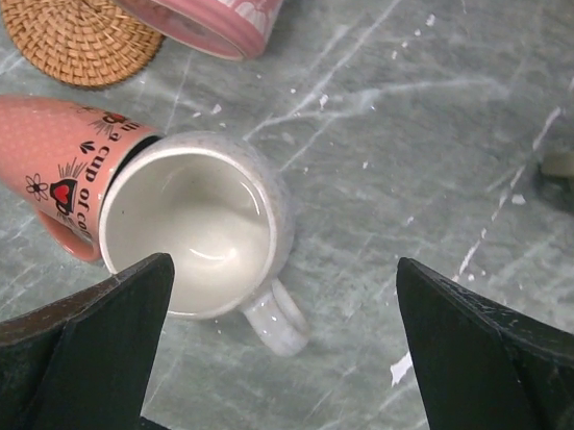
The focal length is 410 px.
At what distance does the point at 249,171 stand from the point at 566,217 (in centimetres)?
22.4

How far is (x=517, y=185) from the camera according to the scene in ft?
0.876

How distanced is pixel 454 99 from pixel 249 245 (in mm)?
161

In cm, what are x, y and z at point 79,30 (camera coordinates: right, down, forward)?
(-12.4, -11.1, 24.3)

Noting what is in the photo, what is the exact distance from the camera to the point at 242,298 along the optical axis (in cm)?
18.3

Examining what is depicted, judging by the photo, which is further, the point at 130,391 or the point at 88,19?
the point at 88,19

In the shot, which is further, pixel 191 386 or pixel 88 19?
pixel 191 386

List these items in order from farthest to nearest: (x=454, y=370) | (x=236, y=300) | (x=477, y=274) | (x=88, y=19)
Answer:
1. (x=477, y=274)
2. (x=88, y=19)
3. (x=236, y=300)
4. (x=454, y=370)

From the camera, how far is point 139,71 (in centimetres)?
25.2

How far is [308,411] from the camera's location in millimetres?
283

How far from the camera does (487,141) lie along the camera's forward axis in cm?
26.3

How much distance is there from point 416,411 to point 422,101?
0.213 metres

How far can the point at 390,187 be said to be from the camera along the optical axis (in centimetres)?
26.5

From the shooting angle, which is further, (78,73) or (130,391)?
(78,73)

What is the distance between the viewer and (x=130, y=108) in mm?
255

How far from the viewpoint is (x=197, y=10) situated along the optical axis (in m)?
0.175

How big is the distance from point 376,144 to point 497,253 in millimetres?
111

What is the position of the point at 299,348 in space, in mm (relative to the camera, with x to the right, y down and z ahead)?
(6, 65, 200)

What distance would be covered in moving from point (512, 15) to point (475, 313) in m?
0.239

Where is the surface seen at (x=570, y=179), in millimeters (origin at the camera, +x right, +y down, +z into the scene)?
(177, -22, 253)

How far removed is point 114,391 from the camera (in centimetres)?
10.2

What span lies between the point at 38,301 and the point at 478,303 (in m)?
0.274

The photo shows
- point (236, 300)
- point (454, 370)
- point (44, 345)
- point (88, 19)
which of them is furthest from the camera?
point (88, 19)
